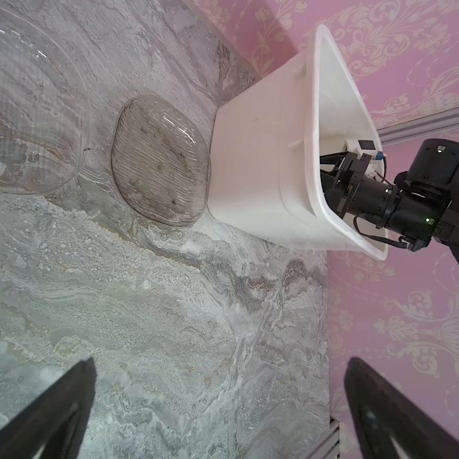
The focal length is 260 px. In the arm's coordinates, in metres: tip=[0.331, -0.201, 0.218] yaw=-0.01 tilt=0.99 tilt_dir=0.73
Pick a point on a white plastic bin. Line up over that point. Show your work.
White plastic bin: at (293, 118)
Where the gripper would land: (45, 309)
Error right in the picture ~ 0.185 m
Error up in the picture ~ 0.187 m
Picture right, in the arm's axes = (cos(yaw), sin(yaw)) = (cos(-0.01), sin(-0.01)) = (1.000, -0.010)
Picture up, in the arm's axes = (-sin(yaw), cos(yaw)) = (0.010, 1.000)
Move = error right * picture right + error up * picture up = 0.185 * (1.000, -0.010) + 0.187 * (0.010, 1.000) = (0.187, 0.185) m
New position = tip + move = (0.331, -0.201) + (0.187, 0.185) = (0.518, -0.016) m
Length of the move = sqrt(0.187**2 + 0.185**2) = 0.263 m
Lined up to begin with (within 0.02 m)? 0.263 >= 0.02, so no
